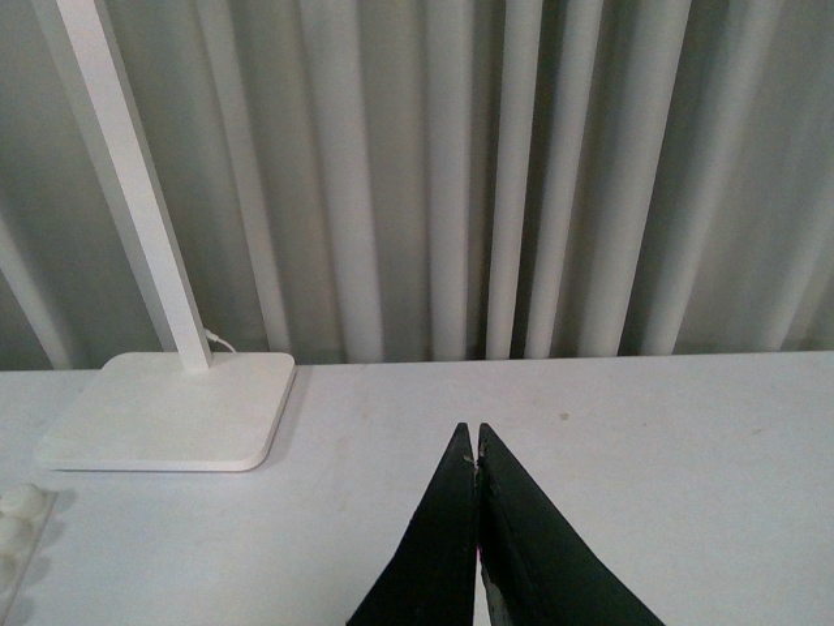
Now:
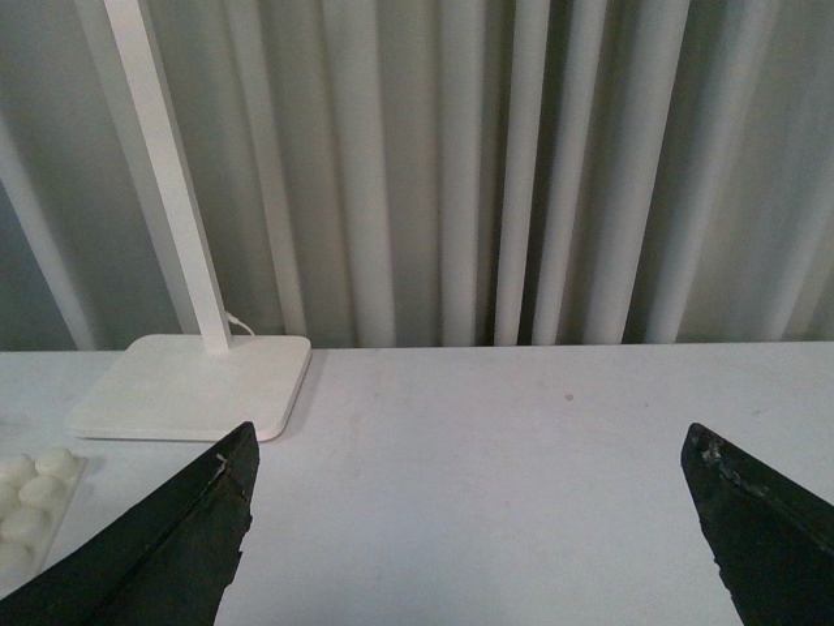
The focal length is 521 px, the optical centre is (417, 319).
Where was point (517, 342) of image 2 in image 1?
[510, 354]
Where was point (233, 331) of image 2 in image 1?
[213, 348]
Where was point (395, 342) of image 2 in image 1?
[383, 354]
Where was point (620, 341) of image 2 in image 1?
[617, 352]
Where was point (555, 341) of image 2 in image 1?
[549, 352]
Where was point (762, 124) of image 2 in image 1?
[766, 127]
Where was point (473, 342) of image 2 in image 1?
[464, 354]
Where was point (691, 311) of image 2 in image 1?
[689, 318]
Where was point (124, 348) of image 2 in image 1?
[99, 368]
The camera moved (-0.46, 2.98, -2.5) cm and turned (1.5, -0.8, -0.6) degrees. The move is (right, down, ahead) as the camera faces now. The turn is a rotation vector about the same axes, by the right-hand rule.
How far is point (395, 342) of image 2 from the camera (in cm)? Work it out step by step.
Same point in image 1: (383, 354)
Lens distortion: small
Corrected for the turn = (383, 354) rotated by (-1.5, 0.8, 0.6) degrees = (390, 367)
Disparity in y = 367 − 342 = 25 px
Pixels from centre = 367 − 319 = 48 px
Depth = (focal length × move down − pixels from centre × move ahead) / disparity = (521 × 2.98 − 48 × (-2.5)) / 25 = (1552.58 − (-120)) / 25 = 1672.58 / 25 = 66.9 cm
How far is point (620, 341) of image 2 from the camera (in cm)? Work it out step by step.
Same point in image 1: (617, 352)
Lens distortion: small
Corrected for the turn = (617, 352) rotated by (-1.5, 0.8, 0.6) degrees = (625, 368)
Disparity in y = 368 − 341 = 27 px
Pixels from centre = 368 − 319 = 49 px
Depth = (focal length × move down − pixels from centre × move ahead) / disparity = (521 × 2.98 − 49 × (-2.5)) / 27 = (1552.58 − (-122.5)) / 27 = 1675.08 / 27 = 62.0 cm
